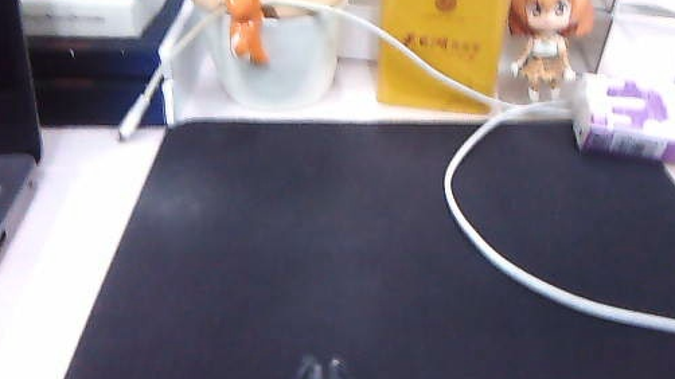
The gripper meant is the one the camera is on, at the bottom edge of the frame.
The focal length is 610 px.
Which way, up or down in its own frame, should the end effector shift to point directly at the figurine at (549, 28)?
down
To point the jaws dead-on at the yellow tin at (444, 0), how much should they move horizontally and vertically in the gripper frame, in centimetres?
right 4.0, down 5.3
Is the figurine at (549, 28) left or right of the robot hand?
right
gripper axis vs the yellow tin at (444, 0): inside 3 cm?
No
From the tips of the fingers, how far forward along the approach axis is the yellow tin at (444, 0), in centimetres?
32.1
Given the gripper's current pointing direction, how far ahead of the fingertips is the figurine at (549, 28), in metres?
0.335
